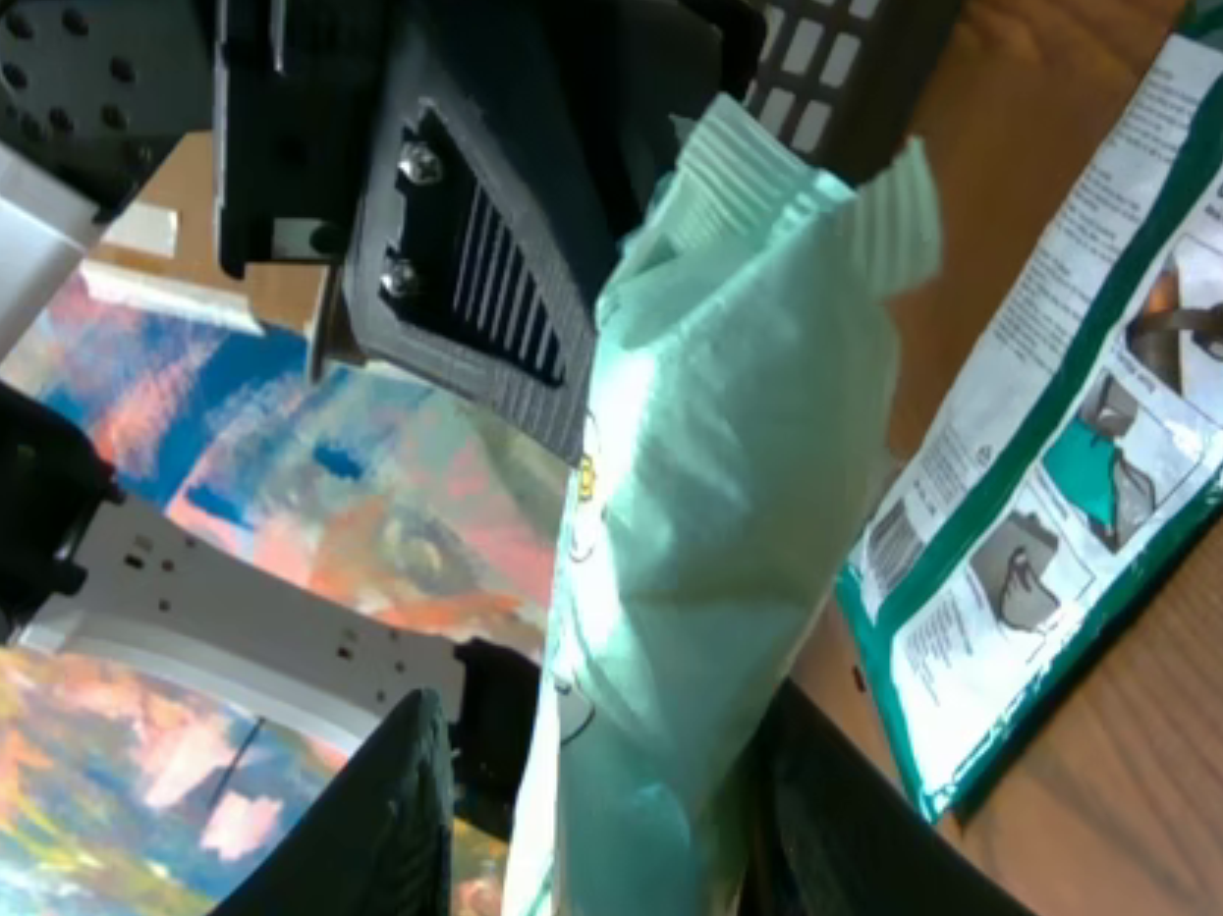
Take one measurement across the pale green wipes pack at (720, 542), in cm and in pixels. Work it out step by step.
Real span: about 2.2 cm
Opposite edges: (568, 506), (835, 569)
Span in pixels = sqrt((835 - 568)^2 + (569 - 506)^2) = 274 px
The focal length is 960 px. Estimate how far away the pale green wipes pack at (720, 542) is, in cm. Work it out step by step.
Depth = focal length * real span / span in pixels = 960 * 2.2 / 274 = 7.7 cm
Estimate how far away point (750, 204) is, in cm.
8.6
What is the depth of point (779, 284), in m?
0.07
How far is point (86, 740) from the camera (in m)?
1.29
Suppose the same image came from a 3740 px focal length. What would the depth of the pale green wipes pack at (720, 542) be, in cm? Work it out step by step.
Depth = focal length * real span / span in pixels = 3740 * 2.2 / 274 = 30.0 cm
